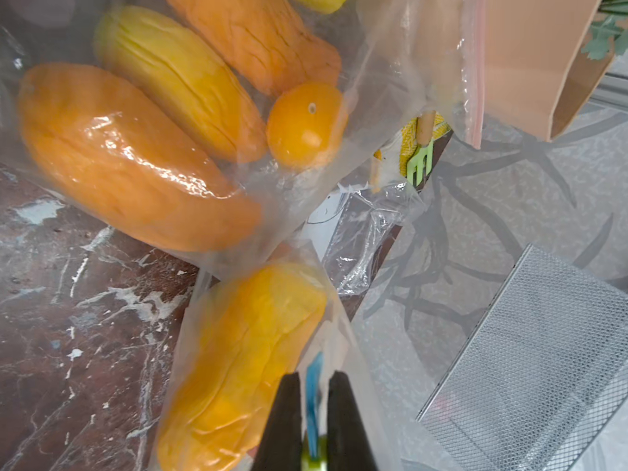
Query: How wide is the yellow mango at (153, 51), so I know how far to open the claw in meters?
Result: 0.043 meters
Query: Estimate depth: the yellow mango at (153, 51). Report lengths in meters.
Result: 0.156 meters
